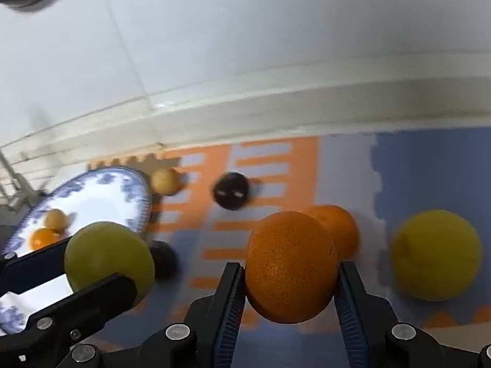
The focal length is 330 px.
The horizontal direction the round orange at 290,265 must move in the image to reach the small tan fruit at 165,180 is left.
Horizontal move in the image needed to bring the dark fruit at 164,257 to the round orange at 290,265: right.
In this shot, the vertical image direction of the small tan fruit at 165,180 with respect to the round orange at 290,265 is up.
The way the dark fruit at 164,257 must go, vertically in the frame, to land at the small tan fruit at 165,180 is up.
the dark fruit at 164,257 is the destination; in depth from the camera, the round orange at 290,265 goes farther
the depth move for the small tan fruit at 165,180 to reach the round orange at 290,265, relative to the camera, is closer
